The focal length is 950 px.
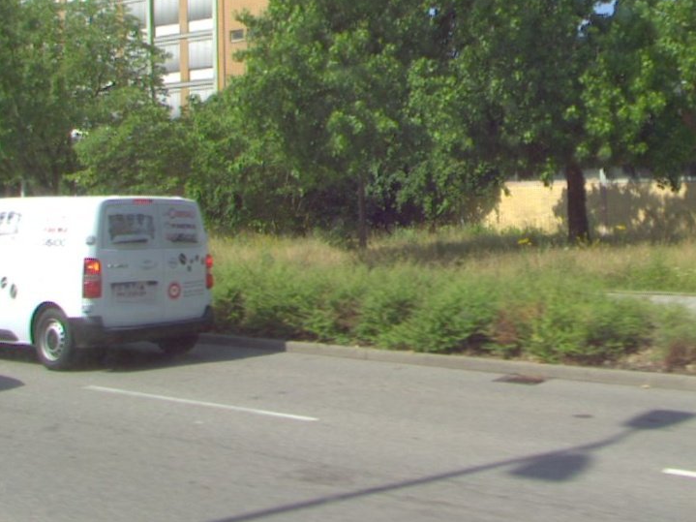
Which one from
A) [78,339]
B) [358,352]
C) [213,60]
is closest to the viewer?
[78,339]

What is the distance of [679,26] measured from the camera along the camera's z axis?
62.8ft

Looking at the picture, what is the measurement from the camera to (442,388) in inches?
357

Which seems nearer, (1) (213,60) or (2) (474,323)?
(2) (474,323)

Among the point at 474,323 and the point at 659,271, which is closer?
the point at 474,323

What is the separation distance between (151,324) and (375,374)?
8.52 feet

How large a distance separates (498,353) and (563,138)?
1022 centimetres

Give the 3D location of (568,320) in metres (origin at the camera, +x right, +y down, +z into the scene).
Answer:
(2.36, 0.60, 9.96)

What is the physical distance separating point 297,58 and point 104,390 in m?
10.7

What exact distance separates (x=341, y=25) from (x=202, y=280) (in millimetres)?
12835

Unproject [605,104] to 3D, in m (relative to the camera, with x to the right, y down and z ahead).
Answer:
(5.42, -3.16, 19.44)

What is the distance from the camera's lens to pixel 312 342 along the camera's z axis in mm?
12232

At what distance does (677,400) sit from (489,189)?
24.9 meters

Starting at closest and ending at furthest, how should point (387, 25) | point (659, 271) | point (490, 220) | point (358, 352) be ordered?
point (358, 352)
point (659, 271)
point (387, 25)
point (490, 220)

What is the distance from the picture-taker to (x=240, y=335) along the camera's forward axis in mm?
12985

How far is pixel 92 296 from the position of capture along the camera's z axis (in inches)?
411

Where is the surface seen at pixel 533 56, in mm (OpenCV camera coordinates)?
(4021, -4214, 20020)

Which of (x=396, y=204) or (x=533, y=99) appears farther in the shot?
(x=396, y=204)

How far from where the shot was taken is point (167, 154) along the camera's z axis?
3299cm

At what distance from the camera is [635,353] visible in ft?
32.8

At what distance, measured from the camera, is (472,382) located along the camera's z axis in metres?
9.49

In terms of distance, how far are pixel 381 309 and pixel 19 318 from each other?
4.11 meters

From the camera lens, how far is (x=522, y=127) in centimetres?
2123
